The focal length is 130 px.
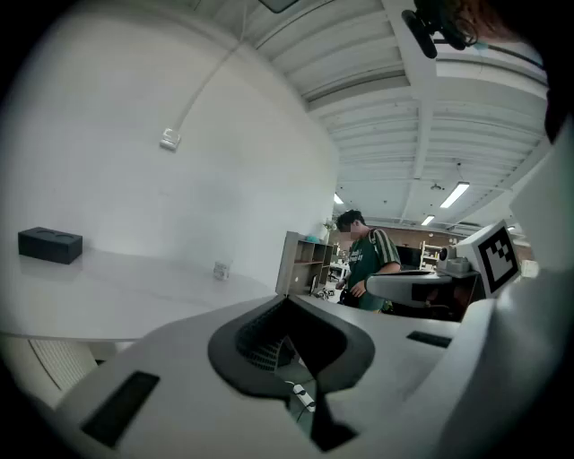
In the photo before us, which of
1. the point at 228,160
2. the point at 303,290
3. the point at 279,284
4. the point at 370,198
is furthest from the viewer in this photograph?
the point at 370,198

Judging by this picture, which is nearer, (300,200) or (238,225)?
(238,225)

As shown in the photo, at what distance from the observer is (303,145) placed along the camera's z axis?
1.257 meters

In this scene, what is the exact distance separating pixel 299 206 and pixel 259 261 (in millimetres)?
645

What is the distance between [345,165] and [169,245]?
302.3 centimetres

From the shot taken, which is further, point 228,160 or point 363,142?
point 363,142

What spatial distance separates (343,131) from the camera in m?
1.655

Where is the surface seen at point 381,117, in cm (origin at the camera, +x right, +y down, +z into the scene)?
(121.4, -143.8, 122.0)

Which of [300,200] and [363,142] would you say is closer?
[300,200]

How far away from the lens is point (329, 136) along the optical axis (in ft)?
5.634

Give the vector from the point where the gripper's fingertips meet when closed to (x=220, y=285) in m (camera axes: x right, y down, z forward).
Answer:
(-0.281, 0.176, 0.393)

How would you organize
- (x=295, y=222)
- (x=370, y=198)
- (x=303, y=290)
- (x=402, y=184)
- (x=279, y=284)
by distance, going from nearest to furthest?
(x=279, y=284)
(x=295, y=222)
(x=303, y=290)
(x=402, y=184)
(x=370, y=198)

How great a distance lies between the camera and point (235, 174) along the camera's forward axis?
768mm

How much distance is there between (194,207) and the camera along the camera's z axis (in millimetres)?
615

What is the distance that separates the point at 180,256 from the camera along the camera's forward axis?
0.582 metres

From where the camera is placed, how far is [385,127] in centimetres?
134.6

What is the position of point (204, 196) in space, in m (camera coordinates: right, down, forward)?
(-0.439, -0.177, 0.646)

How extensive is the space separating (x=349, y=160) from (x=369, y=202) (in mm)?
2336

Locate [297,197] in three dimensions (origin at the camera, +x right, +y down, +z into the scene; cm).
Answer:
(10.2, -30.9, 126.8)

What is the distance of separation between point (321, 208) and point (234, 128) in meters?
1.310

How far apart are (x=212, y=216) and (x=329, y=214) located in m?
1.605

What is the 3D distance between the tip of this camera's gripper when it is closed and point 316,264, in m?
1.525

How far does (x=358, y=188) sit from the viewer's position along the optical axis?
3377 millimetres

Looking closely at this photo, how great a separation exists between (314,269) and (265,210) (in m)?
0.955

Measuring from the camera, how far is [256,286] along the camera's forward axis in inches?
23.36

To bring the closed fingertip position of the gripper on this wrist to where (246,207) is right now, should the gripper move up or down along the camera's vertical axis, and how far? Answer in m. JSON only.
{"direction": "up", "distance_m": 0.201}

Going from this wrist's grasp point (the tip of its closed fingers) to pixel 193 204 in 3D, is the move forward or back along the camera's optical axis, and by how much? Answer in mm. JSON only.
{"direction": "forward", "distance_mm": 499}
